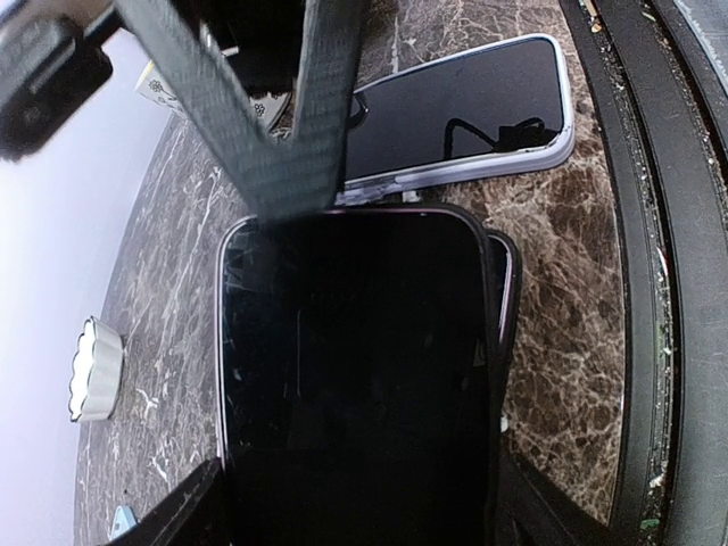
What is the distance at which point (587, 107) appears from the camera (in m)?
0.134

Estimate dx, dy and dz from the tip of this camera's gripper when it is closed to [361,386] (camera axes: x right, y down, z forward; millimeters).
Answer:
(-1, -27, 1)

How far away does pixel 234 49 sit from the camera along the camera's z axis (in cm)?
12.2

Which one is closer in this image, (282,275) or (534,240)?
(282,275)

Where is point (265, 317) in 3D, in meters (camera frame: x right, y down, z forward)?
(-0.022, 0.011, 0.095)

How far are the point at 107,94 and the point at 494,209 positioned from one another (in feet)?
2.622

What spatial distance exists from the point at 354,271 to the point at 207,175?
35.1 centimetres

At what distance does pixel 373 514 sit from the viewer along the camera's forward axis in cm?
8.9

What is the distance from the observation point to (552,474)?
0.344 feet

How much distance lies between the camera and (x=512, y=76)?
0.150 metres

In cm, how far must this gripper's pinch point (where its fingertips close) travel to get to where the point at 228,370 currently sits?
4.5

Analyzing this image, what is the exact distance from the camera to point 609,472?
9.3 centimetres

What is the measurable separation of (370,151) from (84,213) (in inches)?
24.95

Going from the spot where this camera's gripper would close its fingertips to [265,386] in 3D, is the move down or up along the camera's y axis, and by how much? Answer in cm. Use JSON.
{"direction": "up", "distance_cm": 2.6}

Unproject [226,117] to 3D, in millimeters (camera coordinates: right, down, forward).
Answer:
(-25, -30, 69)

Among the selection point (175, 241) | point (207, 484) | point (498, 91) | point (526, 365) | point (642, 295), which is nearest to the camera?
point (207, 484)

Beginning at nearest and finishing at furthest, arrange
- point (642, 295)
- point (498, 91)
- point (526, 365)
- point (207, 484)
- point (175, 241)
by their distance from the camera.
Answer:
1. point (207, 484)
2. point (642, 295)
3. point (526, 365)
4. point (498, 91)
5. point (175, 241)

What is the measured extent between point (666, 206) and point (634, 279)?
2.9cm

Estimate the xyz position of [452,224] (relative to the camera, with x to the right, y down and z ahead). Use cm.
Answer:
(2.4, -1.2, 9.4)

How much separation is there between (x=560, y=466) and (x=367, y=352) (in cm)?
7.8

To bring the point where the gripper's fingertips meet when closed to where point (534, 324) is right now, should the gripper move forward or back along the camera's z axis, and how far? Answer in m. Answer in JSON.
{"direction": "forward", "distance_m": 0.035}

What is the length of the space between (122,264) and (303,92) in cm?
60.1

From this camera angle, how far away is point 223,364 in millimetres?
93

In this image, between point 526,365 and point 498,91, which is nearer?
point 526,365

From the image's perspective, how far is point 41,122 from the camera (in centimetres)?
9.6

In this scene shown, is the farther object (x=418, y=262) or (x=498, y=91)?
(x=498, y=91)

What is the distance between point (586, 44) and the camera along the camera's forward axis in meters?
0.140
